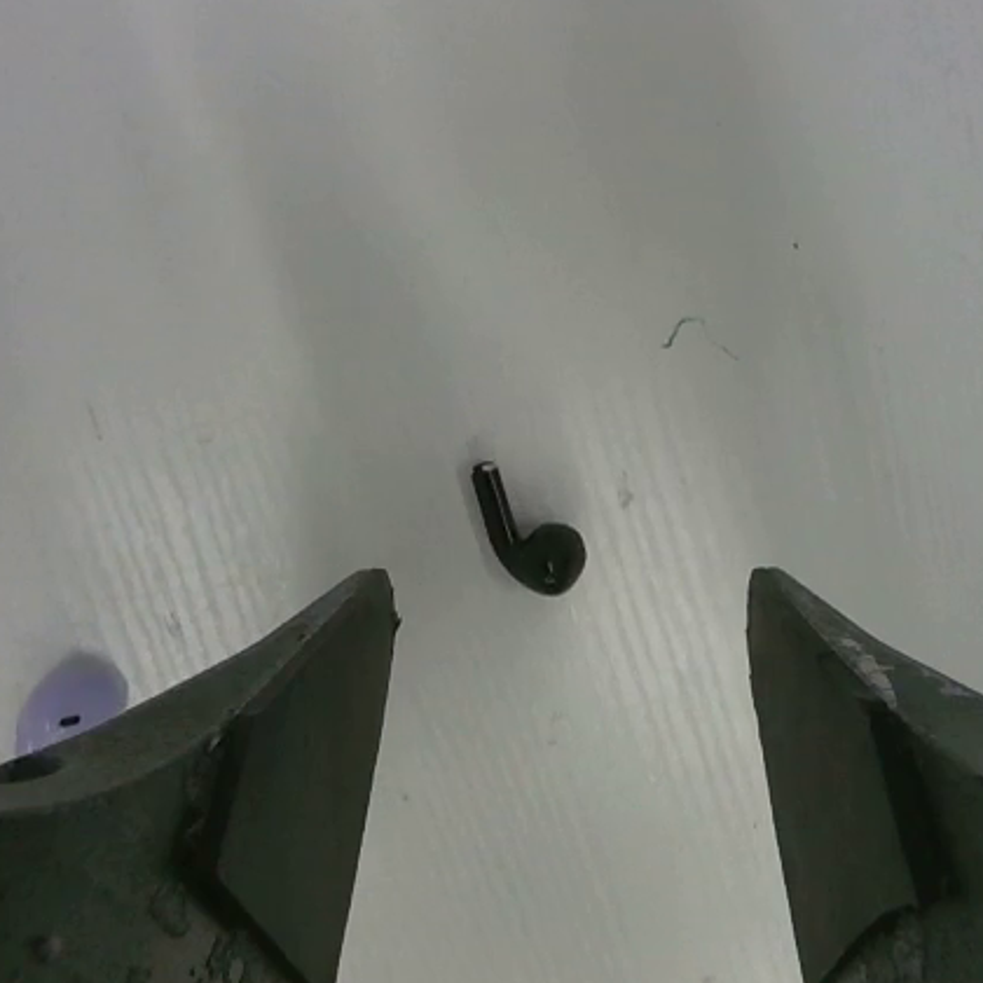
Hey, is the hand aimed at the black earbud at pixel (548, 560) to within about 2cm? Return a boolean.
False
